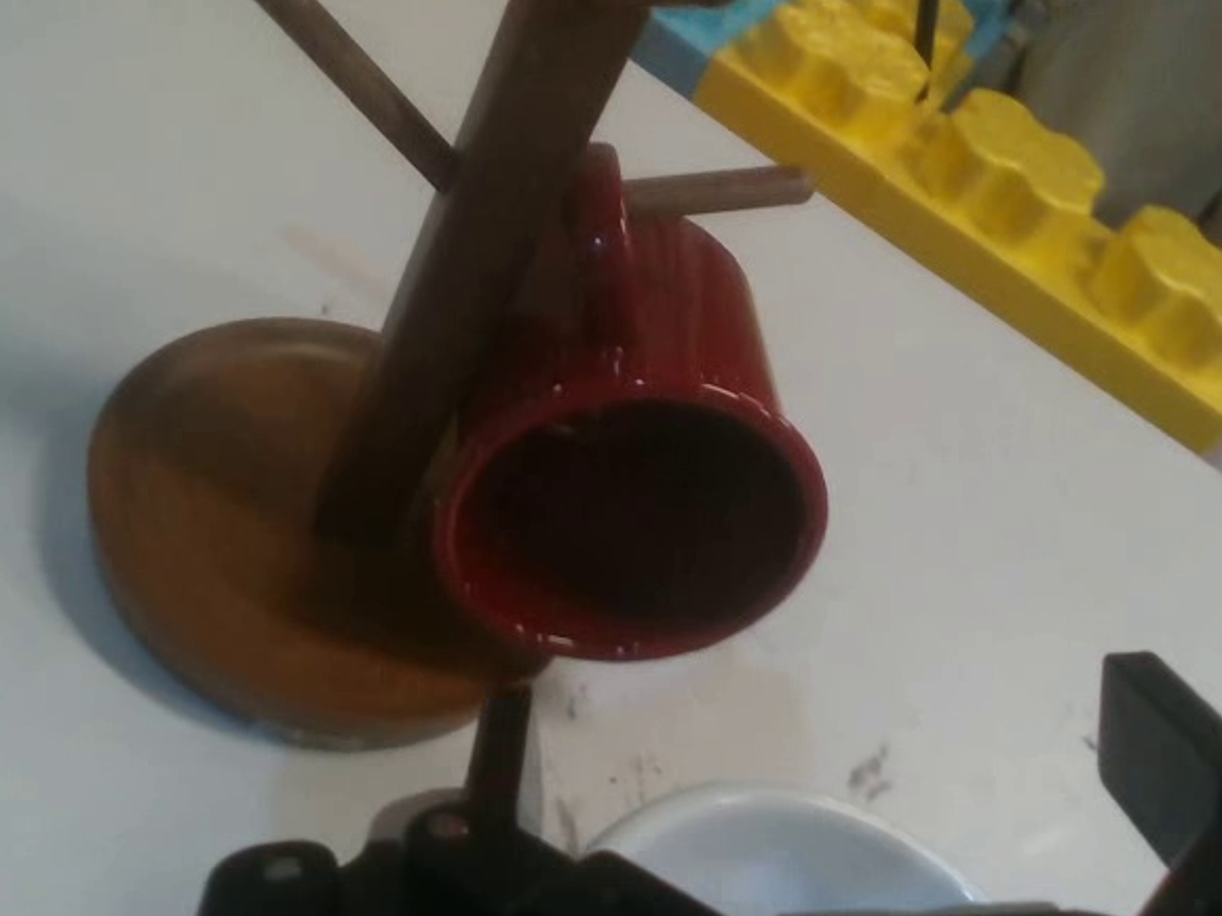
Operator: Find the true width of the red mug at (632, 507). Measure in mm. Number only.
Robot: 92
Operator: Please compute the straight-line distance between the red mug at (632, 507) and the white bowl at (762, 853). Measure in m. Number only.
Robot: 0.11
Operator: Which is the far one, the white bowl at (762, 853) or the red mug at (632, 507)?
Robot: red mug
